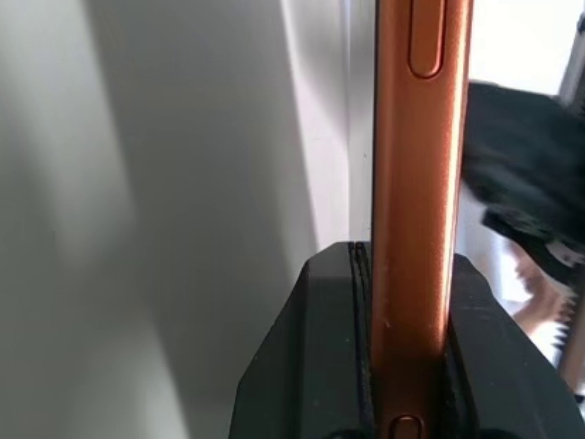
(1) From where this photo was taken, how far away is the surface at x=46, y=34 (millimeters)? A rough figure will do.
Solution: 87 millimeters
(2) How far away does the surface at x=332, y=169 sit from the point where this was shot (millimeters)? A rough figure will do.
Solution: 197 millimeters
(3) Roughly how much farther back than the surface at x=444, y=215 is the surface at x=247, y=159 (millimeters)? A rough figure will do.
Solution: 81 millimeters
